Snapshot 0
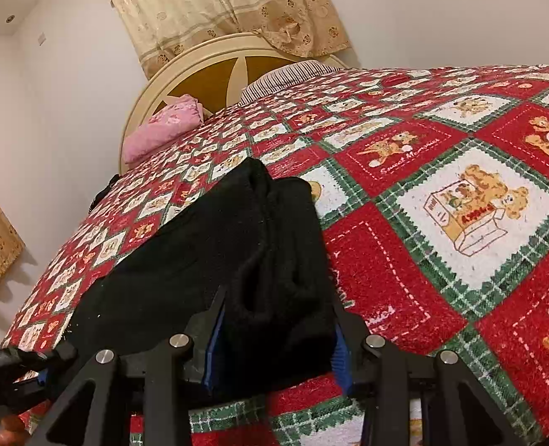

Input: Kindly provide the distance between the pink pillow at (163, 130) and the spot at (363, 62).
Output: Approximately 5 ft.
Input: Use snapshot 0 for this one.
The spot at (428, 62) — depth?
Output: Approximately 4 ft.
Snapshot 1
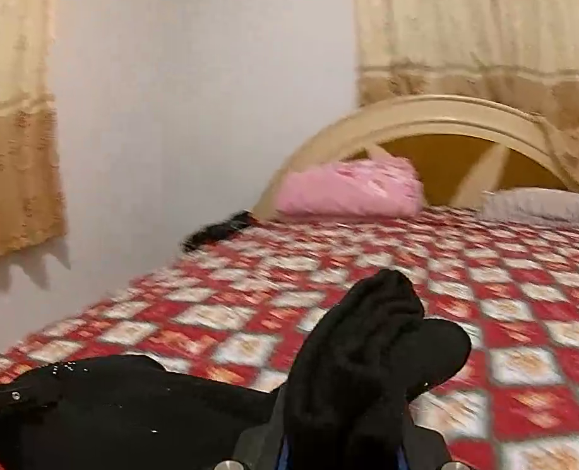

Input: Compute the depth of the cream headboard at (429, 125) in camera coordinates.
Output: Approximately 5 ft.
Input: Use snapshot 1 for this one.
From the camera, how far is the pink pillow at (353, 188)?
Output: Approximately 5 ft.
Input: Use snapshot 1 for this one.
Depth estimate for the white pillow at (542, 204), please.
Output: Approximately 4 ft.
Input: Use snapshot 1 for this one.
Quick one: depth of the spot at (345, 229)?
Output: Approximately 4 ft.
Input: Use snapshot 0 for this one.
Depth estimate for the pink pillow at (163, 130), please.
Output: Approximately 4 ft.
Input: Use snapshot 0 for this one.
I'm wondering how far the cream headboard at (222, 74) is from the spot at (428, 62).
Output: Approximately 5 ft.
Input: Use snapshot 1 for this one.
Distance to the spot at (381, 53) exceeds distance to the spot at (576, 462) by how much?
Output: Approximately 5 ft.
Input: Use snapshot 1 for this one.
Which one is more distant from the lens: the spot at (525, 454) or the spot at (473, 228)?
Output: The spot at (473, 228).
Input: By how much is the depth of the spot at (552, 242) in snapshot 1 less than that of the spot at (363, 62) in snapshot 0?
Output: 2 ft.
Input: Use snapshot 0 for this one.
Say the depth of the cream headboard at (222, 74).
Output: Approximately 5 ft.
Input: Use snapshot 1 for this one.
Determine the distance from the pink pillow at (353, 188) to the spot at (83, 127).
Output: Approximately 4 ft.
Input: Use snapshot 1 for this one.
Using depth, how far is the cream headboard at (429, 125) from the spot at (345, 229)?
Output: Approximately 2 ft.
